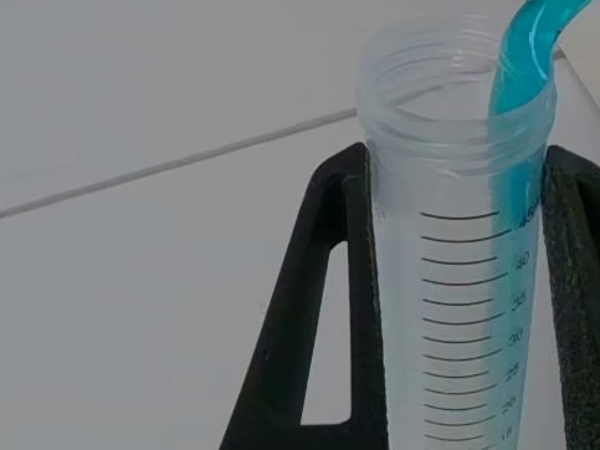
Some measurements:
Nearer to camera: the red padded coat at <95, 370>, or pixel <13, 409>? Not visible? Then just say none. none
Find a graduated test tube and give the pixel. Not visible? Then just say none. <460, 285>
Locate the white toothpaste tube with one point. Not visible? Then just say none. none
